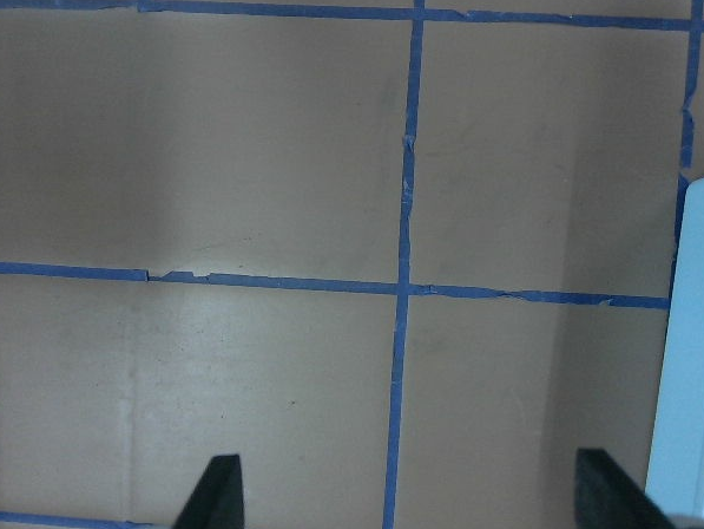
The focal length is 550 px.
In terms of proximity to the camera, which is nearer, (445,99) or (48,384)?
(445,99)

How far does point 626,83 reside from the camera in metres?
0.466

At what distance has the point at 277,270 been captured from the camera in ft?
1.627

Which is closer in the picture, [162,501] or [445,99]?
[445,99]

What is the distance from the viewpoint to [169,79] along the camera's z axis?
49.0cm

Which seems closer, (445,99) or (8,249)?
(445,99)

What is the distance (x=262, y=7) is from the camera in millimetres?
481

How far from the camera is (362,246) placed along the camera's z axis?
1.606 ft

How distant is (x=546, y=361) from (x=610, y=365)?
0.056m

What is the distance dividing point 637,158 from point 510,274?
14.7 centimetres

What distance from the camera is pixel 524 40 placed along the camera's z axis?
18.45 inches

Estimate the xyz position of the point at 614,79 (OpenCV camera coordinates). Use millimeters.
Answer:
(226, -159, 466)

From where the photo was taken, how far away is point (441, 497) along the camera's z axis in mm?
501

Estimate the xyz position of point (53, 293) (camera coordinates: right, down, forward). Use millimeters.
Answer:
(-274, 27, 510)

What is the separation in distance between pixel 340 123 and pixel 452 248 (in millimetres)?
148

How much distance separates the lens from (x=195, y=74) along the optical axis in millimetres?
488

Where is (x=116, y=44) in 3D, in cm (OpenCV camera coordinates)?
(-20.9, -19.5, 49.0)

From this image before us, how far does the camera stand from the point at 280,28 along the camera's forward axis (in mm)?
481

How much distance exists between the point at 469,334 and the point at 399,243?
0.339 feet

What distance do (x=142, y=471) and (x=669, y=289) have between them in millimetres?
507

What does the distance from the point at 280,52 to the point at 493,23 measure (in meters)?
0.186
